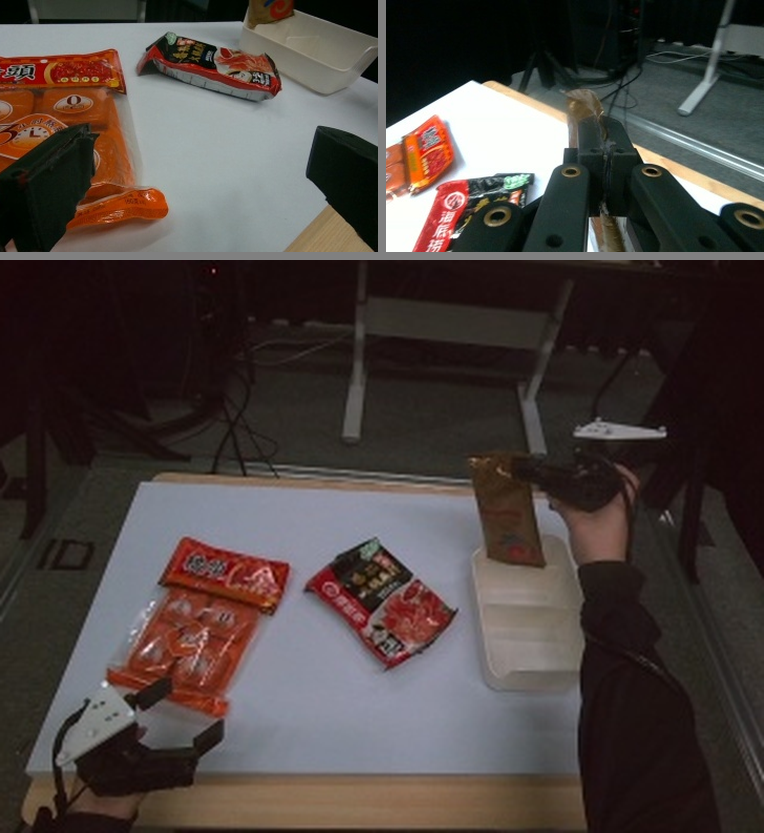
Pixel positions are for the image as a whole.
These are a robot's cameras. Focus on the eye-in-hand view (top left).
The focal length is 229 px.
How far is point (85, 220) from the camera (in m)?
0.136
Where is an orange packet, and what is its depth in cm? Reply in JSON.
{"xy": [36, 114], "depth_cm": 19.9}
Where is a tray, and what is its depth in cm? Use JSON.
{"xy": [319, 52], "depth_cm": 48.3}
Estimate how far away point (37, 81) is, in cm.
26.1
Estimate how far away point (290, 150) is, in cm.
26.2
